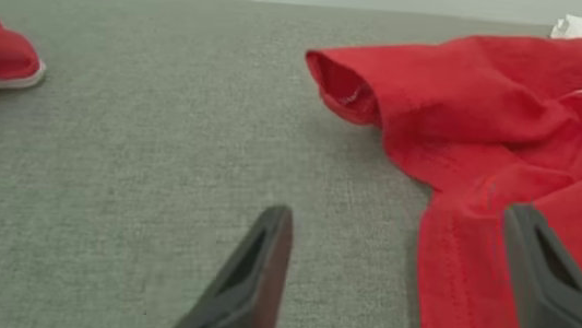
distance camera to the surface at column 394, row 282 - 20 cm
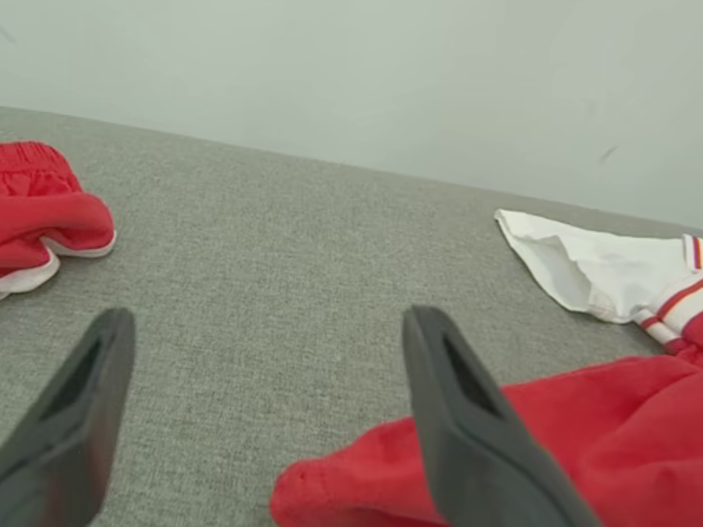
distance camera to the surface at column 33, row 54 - 58 cm
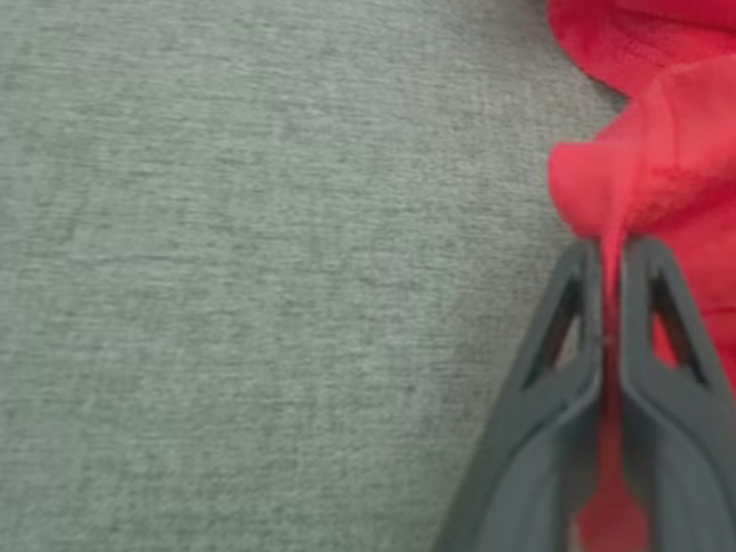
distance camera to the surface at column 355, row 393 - 15 cm
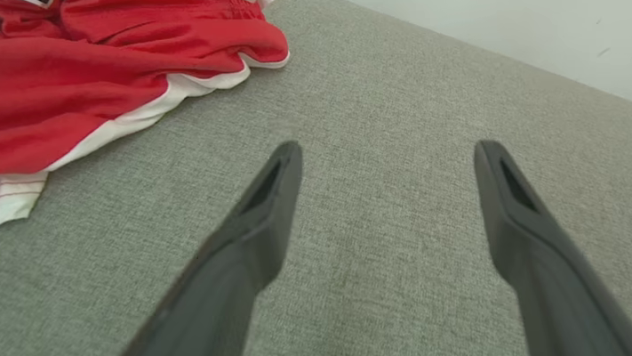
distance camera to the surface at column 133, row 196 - 21 cm
